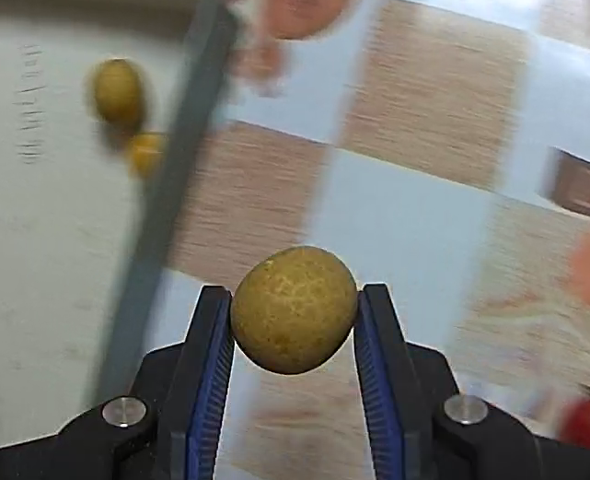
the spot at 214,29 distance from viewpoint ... 20 centimeters
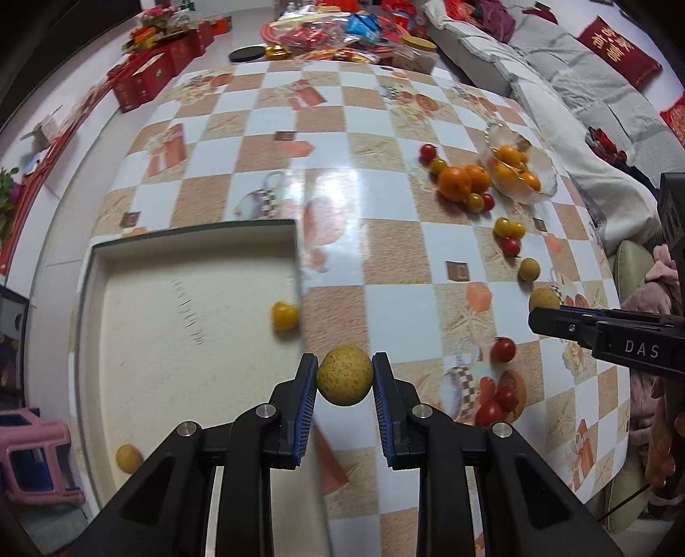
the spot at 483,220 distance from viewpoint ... 26 centimeters
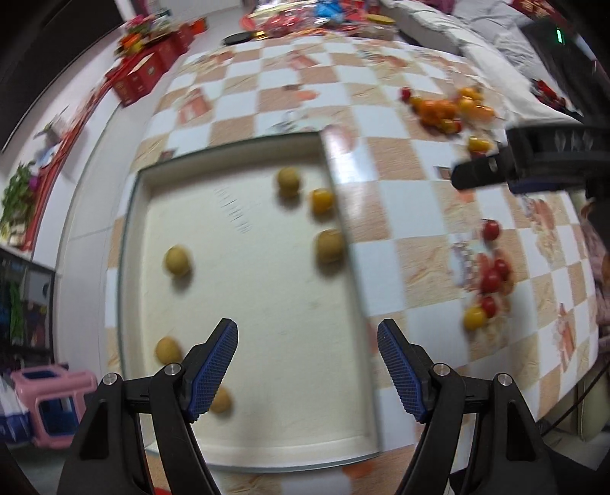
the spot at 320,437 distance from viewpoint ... 16 centimeters
